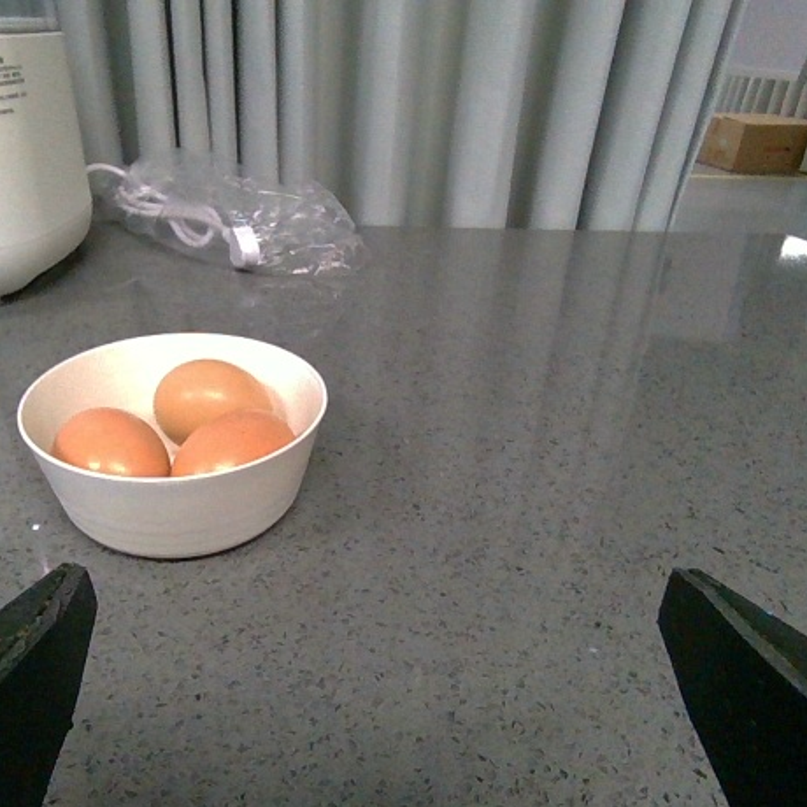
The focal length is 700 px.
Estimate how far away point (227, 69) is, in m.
0.61
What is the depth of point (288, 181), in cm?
66.9
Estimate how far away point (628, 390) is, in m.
0.39
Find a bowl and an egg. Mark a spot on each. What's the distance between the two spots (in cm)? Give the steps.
Bowl: at (207, 513), depth ≈ 23.9 cm
Egg: at (106, 439), depth ≈ 25.3 cm
Gap in the image plane ≈ 4.6 cm
Depth gap = 25.3 − 23.9 = 1.4 cm
Total distance = √(gap in the image plane² + depth gap²) = √(4.6² + 1.4²) = 4.8 cm
